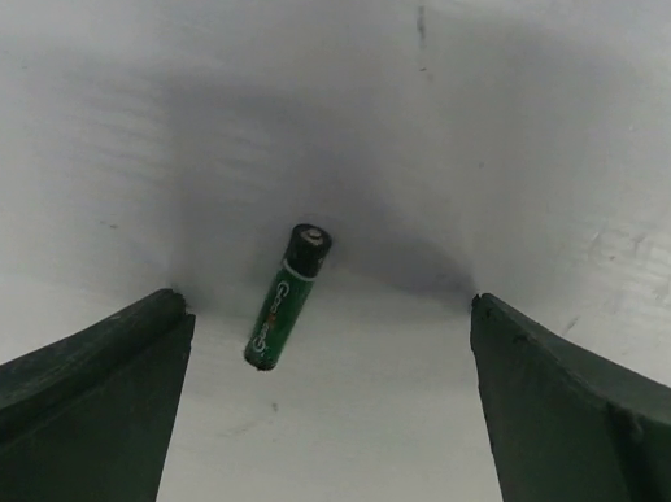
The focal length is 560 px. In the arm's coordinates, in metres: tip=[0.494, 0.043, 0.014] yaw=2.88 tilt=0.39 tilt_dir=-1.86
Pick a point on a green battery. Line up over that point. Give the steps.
Green battery: pixel (309, 244)
Where the gripper would land: (327, 300)
Error right in the picture ≈ -0.003 m
Error up in the picture ≈ 0.021 m
Picture right, in the arm's axes = (cos(yaw), sin(yaw)) = (cos(2.88), sin(2.88)) = (-0.966, 0.259)
Picture up, in the arm's axes = (-sin(yaw), cos(yaw)) = (-0.259, -0.966)
Move = error right * picture right + error up * picture up = -0.003 * (-0.966, 0.259) + 0.021 * (-0.259, -0.966) = (-0.003, -0.021) m
New position = tip + move = (0.494, 0.043) + (-0.003, -0.021) = (0.491, 0.022) m
Distance to move = sqrt((-0.003)^2 + (-0.021)^2) = 0.021 m
Lined up to begin with (within 0.02 m)? 0.021 >= 0.02, so no
